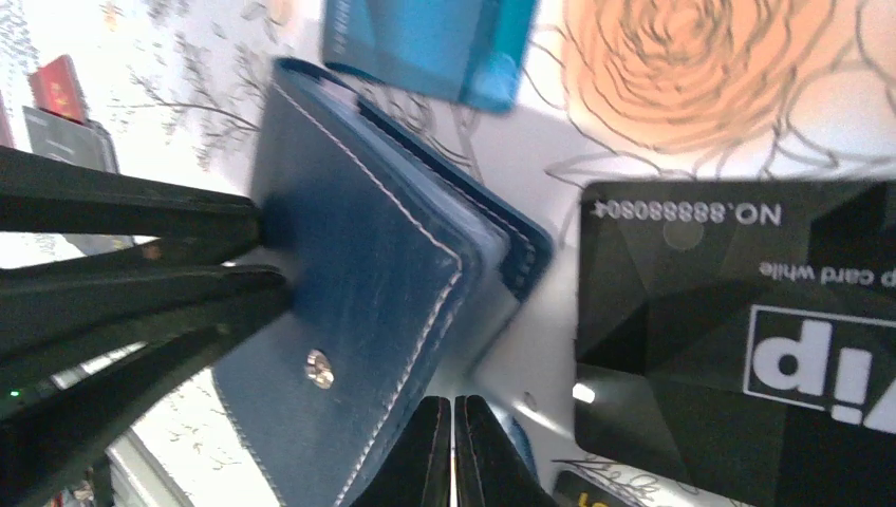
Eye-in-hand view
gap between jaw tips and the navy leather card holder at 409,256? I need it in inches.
~1.6 inches.

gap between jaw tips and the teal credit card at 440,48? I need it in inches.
~3.0 inches.

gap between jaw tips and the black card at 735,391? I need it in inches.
~2.0 inches.

